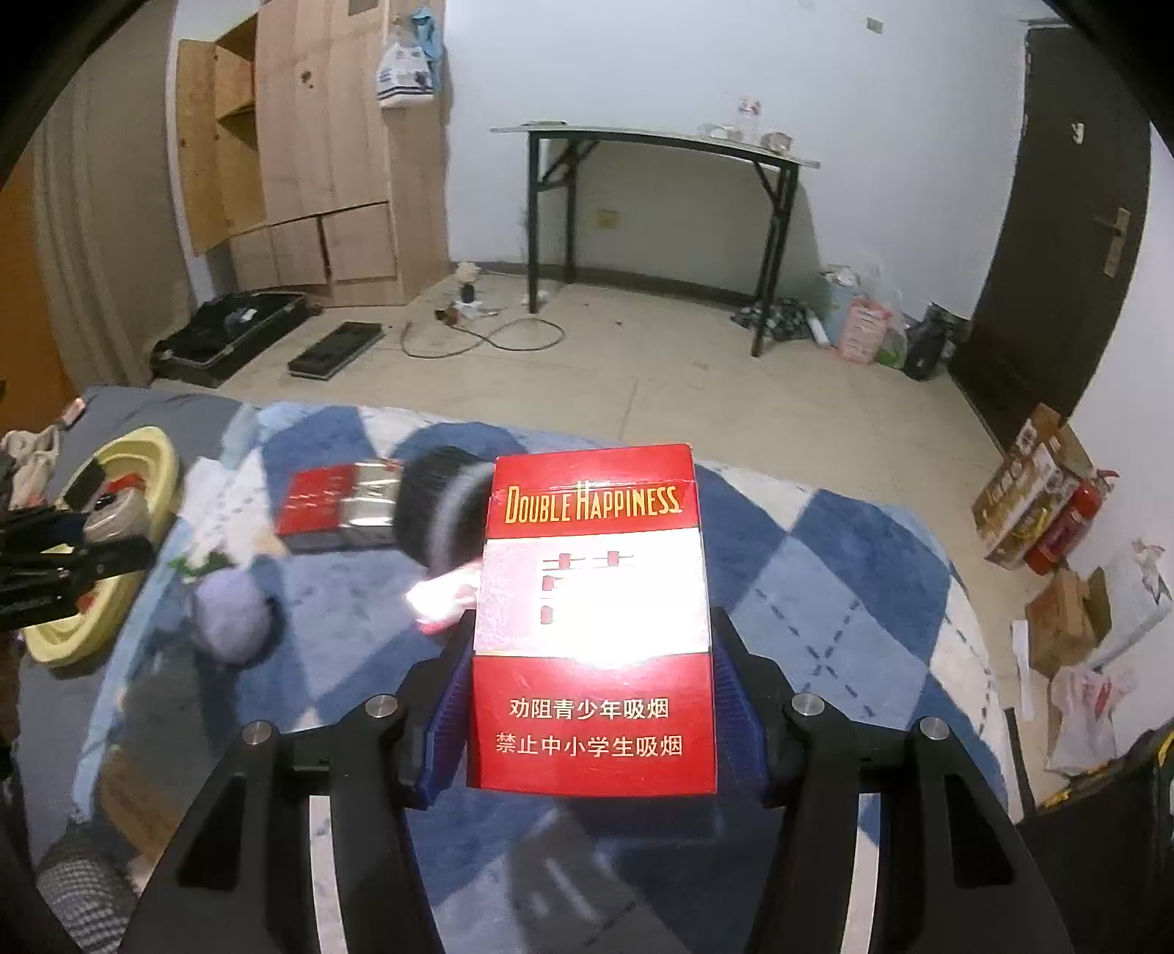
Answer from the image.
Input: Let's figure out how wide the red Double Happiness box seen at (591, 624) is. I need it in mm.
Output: 52
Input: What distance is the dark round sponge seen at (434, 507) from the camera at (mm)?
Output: 221
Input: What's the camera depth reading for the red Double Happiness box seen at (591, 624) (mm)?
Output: 100
